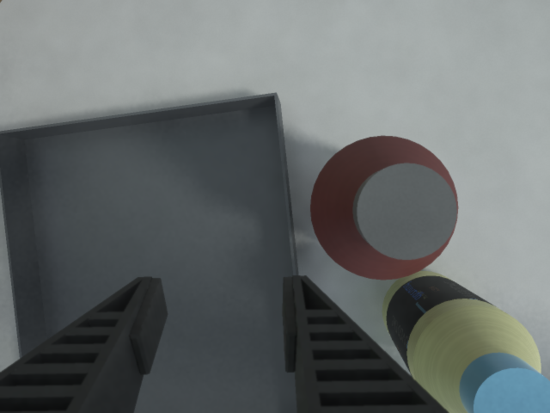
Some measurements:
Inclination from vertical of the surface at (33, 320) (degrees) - 0°
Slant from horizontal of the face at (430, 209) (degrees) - 0°
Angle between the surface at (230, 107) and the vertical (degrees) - 1°
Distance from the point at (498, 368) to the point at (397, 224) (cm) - 7.0 cm
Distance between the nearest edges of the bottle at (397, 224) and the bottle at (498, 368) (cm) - 2.5 cm
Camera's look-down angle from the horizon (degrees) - 84°
